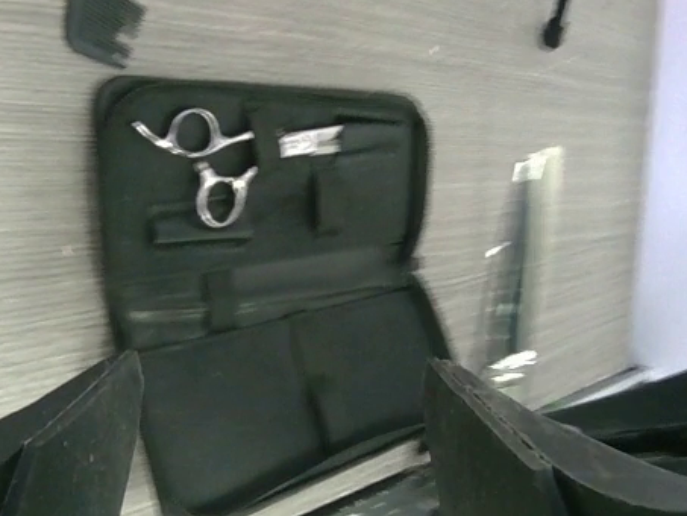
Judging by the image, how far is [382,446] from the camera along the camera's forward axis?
0.376 m

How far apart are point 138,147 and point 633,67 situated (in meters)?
0.548

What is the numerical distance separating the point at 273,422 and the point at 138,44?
196 millimetres

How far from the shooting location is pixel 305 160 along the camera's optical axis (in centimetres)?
36.2

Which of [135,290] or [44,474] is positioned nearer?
[44,474]

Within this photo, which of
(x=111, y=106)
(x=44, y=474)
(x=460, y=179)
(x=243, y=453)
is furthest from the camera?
(x=460, y=179)

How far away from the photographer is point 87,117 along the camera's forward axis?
0.916 feet

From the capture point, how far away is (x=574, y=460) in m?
0.086

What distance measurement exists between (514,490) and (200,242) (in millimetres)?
245

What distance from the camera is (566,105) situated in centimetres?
58.2

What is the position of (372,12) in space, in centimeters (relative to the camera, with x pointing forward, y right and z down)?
(40.2, 1.6, -14.6)

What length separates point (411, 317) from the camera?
0.427 meters

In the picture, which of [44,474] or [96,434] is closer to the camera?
[44,474]

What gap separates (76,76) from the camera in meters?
0.275

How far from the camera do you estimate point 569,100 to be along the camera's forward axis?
1.916 feet

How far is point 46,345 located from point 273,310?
0.398ft

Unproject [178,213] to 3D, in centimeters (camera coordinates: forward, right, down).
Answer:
(30.6, -7.8, -2.1)

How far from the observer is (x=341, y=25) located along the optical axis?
1.262 feet

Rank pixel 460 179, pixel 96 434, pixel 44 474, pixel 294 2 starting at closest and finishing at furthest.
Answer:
pixel 44 474, pixel 96 434, pixel 294 2, pixel 460 179

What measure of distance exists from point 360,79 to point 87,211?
0.621 ft

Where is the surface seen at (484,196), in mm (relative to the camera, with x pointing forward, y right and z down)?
(506, 105, -46)

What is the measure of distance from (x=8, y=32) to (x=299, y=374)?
0.700ft

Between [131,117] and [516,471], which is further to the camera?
[131,117]
